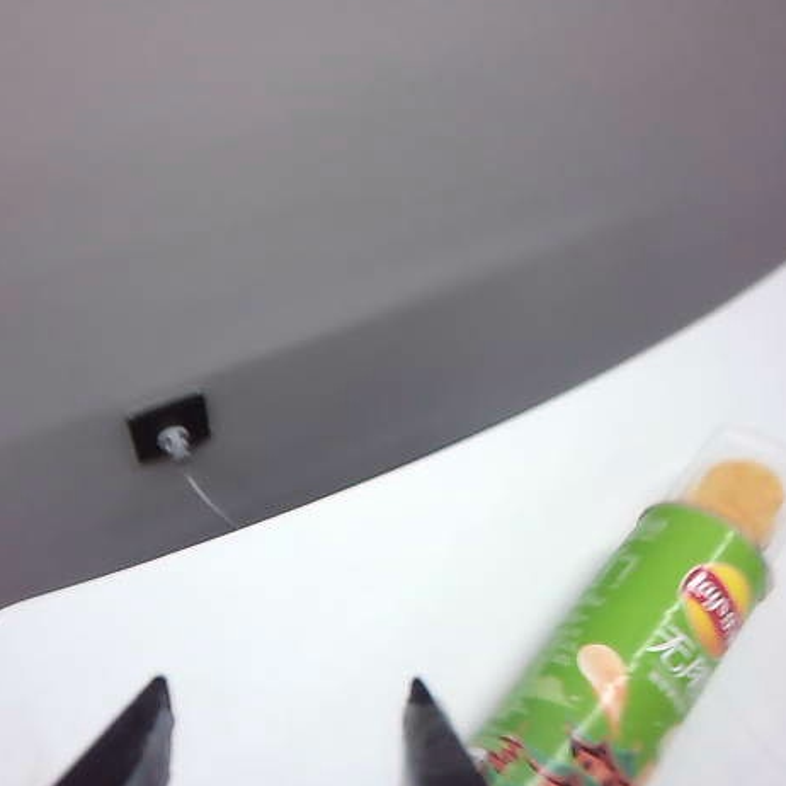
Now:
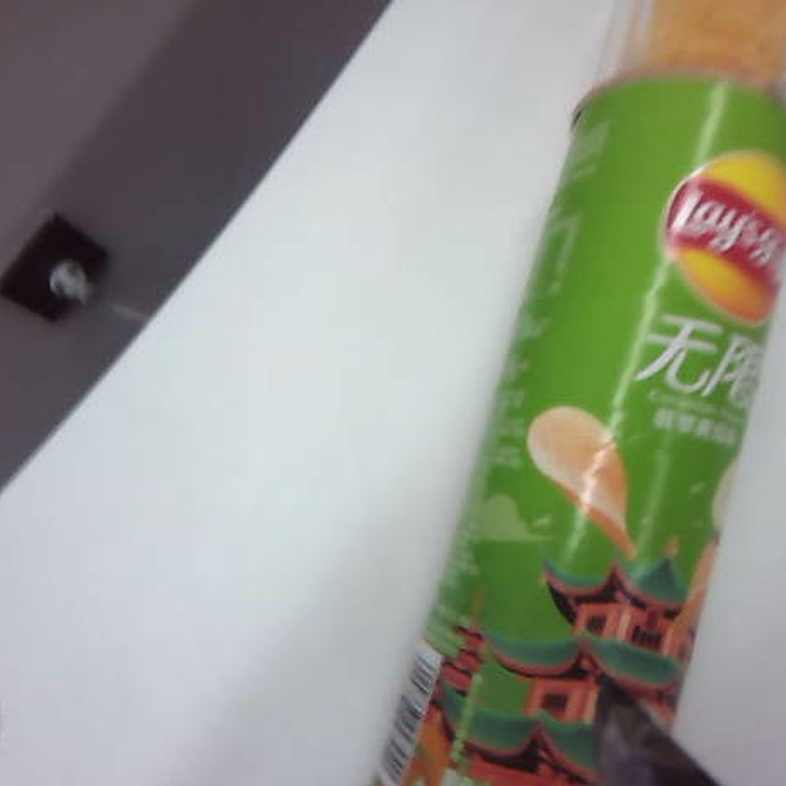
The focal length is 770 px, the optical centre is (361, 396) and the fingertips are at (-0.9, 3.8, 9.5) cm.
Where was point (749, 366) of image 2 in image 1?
[702, 677]
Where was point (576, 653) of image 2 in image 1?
[570, 775]
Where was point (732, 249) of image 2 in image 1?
[713, 611]
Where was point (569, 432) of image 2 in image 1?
[603, 660]
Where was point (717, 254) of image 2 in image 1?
[705, 610]
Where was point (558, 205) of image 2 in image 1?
[625, 547]
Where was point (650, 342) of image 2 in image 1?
[660, 635]
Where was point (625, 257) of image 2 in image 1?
[659, 588]
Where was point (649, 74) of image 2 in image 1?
[695, 508]
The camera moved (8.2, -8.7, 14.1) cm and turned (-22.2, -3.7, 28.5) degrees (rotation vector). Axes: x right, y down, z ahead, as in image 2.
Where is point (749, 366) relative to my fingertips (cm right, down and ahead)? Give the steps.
Same point in image 1: (702, 677)
Lens distortion: small
With the camera's turn undone = (702, 677) rotated by (22.2, 3.7, -28.5) degrees = (776, 174)
Disparity in y = 174 - 366 = -192 px
Pixels from centre = 174 - 396 = -222 px
Depth = (focal length * move down - pixels from centre * move ahead) / disparity = (770 * (-8.7) - (-222) * 14.1) / (-192) = (-6699 - (-3130.2)) / (-192) = -3568.8 / (-192) = 18.6 cm
Right of the camera = (x - centre x) * depth / focal length = (749 - 361) * 18.6 / 770 = 9.4 cm
Down from the camera = (y - centre y) * depth / focal length = (366 - 396) * 18.6 / 770 = -0.7 cm
Offset = (right, down, depth) - fingertips = (9.4, -0.7, 18.6) - (-0.9, 3.8, 9.5) = (10.3, -4.5, 9.1) cm
Between the fingers? no
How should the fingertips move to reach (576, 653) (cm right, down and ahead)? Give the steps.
Same point in image 1: (570, 775)
Lens distortion: small
With the camera's turn undone = (570, 775) rotated by (22.2, 3.7, -28.5) degrees = (683, 321)
Disparity in y = 321 - 653 = -332 px
Pixels from centre = 321 - 396 = -75 px
Depth = (focal length * move down - pixels from centre * move ahead) / disparity = (770 * (-8.7) - (-75) * 14.1) / (-332) = (-6699 - (-1057.5)) / (-332) = -5641.5 / (-332) = 17.0 cm
Right of the camera = (x - centre x) * depth / focal length = (576 - 361) * 17.0 / 770 = 4.7 cm
Down from the camera = (y - centre y) * depth / focal length = (653 - 396) * 17.0 / 770 = 5.7 cm
Offset = (right, down, depth) - fingertips = (4.7, 5.7, 17.0) - (-0.9, 3.8, 9.5) = (5.6, 1.9, 7.5) cm
Between the fingers? no
